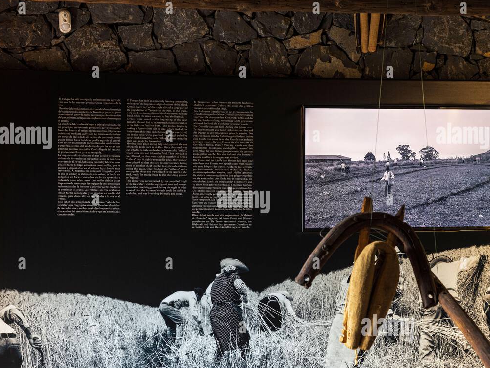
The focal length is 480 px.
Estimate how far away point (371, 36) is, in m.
3.715
